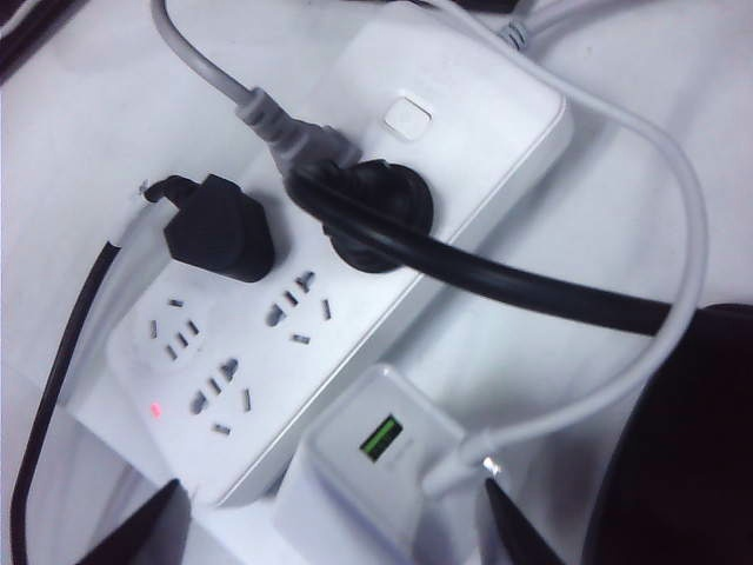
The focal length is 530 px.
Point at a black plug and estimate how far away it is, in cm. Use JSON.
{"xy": [218, 232], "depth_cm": 19.0}
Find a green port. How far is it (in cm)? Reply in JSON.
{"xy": [380, 440], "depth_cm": 12.7}
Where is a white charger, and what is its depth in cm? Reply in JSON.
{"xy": [351, 503], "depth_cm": 11.8}
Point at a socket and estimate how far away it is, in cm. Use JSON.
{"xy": [430, 102], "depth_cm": 19.1}
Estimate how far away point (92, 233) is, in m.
0.292
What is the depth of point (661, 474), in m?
0.130
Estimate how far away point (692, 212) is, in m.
0.169
